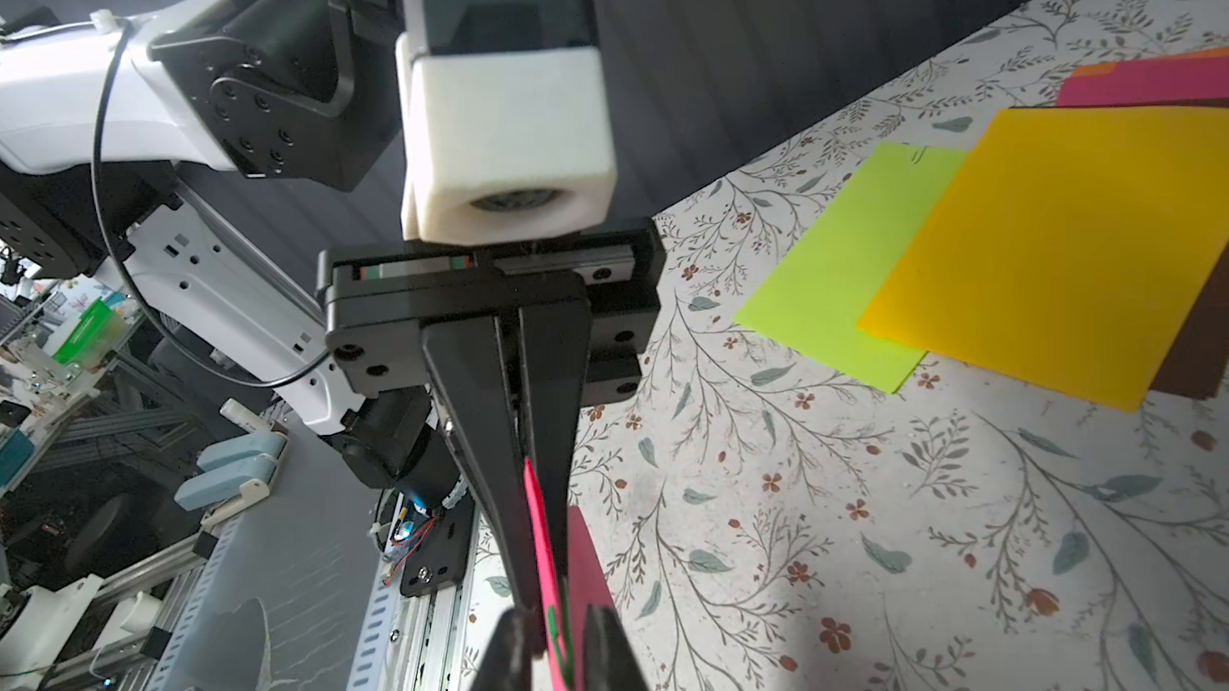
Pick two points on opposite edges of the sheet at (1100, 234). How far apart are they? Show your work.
Actual size: about 16.7 cm
Edges: (966, 161), (1200, 289)
Size in pixels = sqrt((1200 - 966)^2 + (289 - 161)^2) = 267 px
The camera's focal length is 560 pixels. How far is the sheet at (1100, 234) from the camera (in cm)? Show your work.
Depth = focal length * actual size / size in pixels = 560 * 16.7 / 267 = 35.0 cm
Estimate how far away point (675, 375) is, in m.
0.486
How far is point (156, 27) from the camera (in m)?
0.246
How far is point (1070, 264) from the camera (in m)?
0.345
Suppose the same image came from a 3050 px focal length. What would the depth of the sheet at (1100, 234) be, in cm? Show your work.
Depth = focal length * actual size / size in pixels = 3050 * 16.7 / 267 = 190.8 cm
